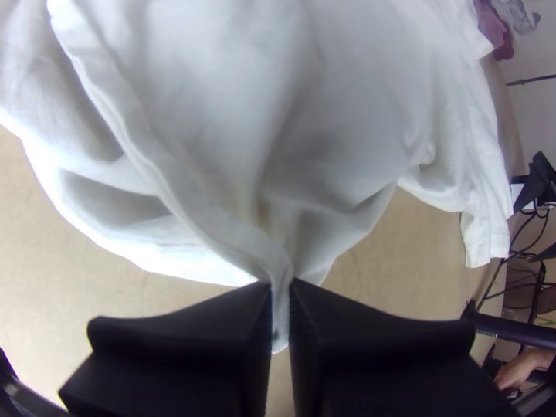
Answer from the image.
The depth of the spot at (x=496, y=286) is 14.3 inches.
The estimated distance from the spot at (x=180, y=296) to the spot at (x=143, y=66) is 4.6 inches.
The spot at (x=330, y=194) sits 5.9 inches from the camera.
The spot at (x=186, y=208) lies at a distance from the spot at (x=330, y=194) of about 3.1 inches.
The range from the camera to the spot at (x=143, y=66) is 4.3 inches.
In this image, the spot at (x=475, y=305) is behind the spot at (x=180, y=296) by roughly 6.7 inches.
